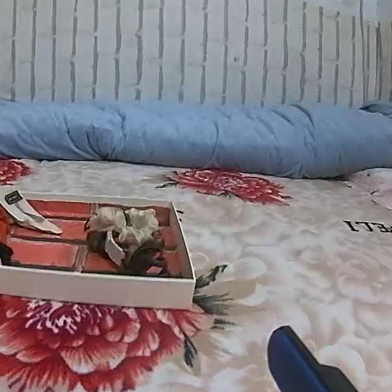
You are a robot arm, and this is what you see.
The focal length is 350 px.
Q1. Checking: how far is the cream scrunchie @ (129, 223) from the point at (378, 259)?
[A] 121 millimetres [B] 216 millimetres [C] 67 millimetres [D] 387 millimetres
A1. D

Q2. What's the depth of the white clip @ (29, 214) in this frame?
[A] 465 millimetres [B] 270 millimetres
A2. A

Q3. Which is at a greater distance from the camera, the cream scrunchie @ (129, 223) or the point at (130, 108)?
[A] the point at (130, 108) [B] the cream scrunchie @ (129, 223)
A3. A

